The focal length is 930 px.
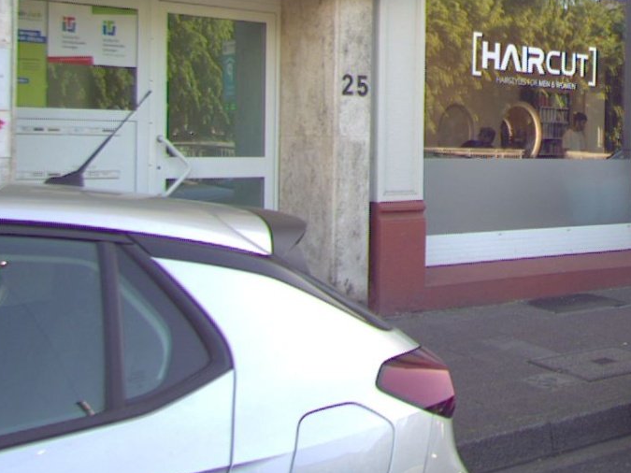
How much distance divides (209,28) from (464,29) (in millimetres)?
5904

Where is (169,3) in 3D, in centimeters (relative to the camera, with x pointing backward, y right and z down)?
(-724, -106, -169)

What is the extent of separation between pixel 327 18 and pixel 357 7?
24cm

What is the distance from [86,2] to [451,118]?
7.82 metres

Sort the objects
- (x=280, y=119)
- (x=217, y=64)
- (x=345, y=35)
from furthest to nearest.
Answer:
(x=217, y=64)
(x=280, y=119)
(x=345, y=35)

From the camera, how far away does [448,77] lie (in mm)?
13709

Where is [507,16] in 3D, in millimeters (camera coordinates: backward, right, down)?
(-14200, 2980, -3331)

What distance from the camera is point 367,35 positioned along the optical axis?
7.05 meters

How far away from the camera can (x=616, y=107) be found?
8848 millimetres

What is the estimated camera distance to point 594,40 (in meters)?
9.01

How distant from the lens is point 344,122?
7.06 meters

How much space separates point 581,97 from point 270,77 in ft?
27.5

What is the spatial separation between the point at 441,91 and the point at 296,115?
661 cm

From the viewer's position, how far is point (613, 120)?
9084 millimetres

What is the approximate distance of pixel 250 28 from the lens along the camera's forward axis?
27.0ft

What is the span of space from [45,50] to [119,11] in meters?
0.58

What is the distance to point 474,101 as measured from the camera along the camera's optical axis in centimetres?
1400

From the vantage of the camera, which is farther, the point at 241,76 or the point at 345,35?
the point at 241,76

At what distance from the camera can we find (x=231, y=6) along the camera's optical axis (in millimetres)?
7460

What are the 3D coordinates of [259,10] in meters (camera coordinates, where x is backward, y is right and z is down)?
(-7.59, -0.44, -1.74)

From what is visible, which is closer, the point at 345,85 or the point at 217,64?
the point at 345,85

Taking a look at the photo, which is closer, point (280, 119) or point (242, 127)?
point (280, 119)

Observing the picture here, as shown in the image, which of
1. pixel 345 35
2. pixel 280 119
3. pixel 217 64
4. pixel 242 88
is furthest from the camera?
pixel 217 64
